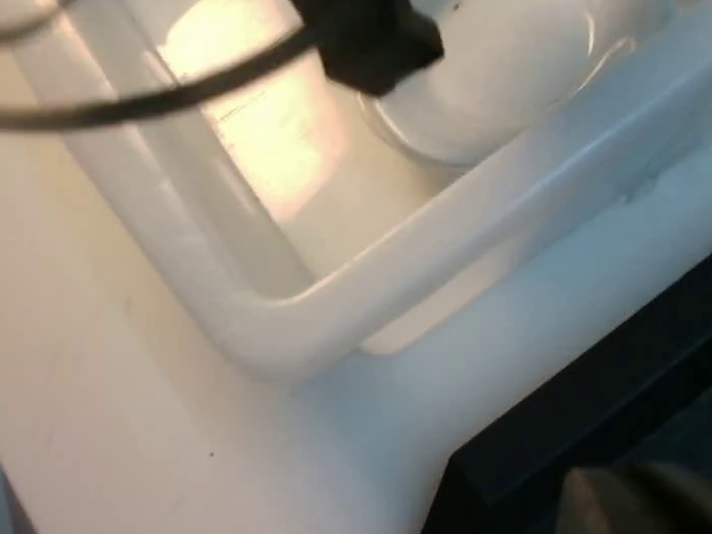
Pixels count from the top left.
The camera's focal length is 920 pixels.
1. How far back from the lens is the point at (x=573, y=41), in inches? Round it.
I'd estimate 17 in.
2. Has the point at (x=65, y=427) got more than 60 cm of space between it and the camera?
No
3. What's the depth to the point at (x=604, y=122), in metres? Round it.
Estimated at 0.29 m.
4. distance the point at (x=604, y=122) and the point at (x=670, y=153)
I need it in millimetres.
approx 127 mm
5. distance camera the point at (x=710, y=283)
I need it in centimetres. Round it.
It's 38 cm away.
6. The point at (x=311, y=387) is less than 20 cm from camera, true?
No
